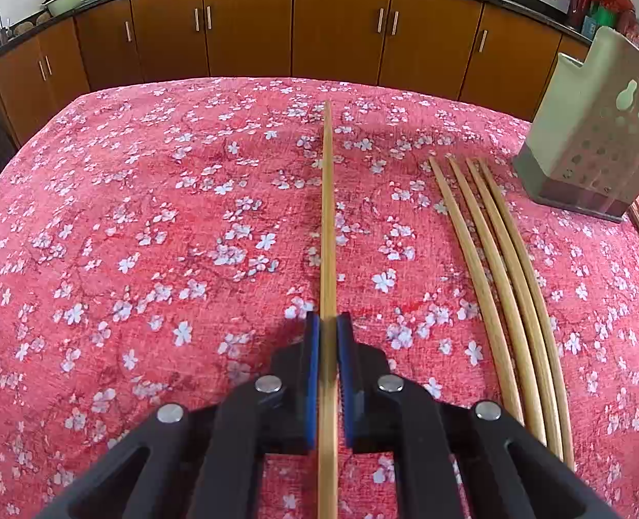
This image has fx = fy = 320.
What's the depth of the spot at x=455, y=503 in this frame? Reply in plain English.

Relative to the camera, the spot at x=455, y=503 sits at a depth of 40 mm.

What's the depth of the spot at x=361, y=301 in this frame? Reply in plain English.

Relative to the camera, the spot at x=361, y=301 sits at a depth of 139 mm.

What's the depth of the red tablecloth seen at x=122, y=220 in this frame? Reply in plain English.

Relative to the camera, the red tablecloth seen at x=122, y=220 sits at a depth of 159 mm.

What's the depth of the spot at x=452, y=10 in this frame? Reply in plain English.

Relative to the camera, the spot at x=452, y=10 sits at a depth of 875 mm.

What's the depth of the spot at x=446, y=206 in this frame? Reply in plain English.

Relative to the camera, the spot at x=446, y=206 sits at a depth of 179 mm.

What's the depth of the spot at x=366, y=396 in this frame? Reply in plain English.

Relative to the camera, the spot at x=366, y=396 sits at a depth of 74 mm.

